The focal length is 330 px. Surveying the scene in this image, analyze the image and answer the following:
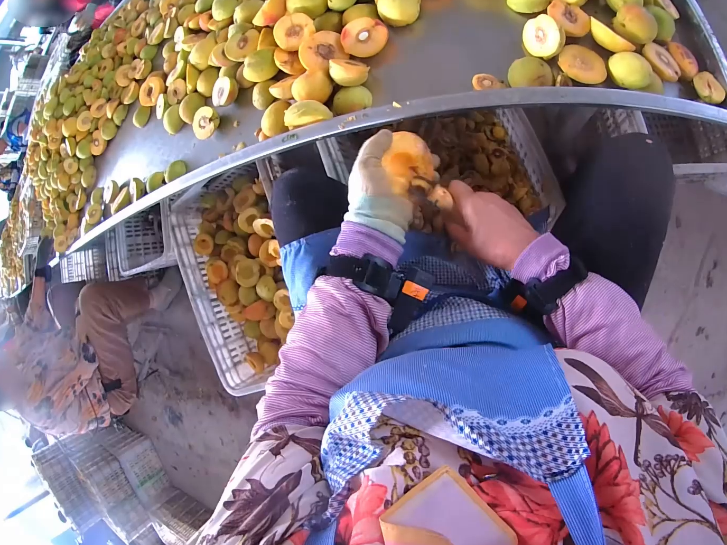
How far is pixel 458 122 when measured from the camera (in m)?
0.603

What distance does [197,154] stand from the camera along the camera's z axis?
539 millimetres

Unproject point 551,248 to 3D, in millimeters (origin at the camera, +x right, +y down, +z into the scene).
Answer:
(176, -26, 269)

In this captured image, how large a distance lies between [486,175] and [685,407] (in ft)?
1.708

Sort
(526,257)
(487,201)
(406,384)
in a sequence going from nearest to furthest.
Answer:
1. (406,384)
2. (526,257)
3. (487,201)

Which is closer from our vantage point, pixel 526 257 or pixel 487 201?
pixel 526 257

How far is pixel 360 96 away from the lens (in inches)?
15.19

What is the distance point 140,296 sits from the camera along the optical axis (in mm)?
982

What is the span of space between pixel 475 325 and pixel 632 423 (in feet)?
0.585

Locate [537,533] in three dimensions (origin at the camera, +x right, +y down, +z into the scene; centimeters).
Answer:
(8.1, 12.7, 10.2)

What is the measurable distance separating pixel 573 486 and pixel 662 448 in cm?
8.2

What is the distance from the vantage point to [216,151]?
523mm

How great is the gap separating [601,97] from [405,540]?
16.67 inches

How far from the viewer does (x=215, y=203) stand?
31.05 inches

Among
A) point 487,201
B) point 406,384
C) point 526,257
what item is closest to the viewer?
point 406,384

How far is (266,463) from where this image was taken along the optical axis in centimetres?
19.4

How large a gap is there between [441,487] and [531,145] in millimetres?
494

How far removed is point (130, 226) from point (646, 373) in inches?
55.22

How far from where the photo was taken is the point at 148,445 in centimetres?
142.2

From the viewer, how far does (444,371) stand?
207 mm

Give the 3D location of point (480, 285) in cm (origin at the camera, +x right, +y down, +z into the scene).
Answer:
(14.8, 1.6, 39.6)
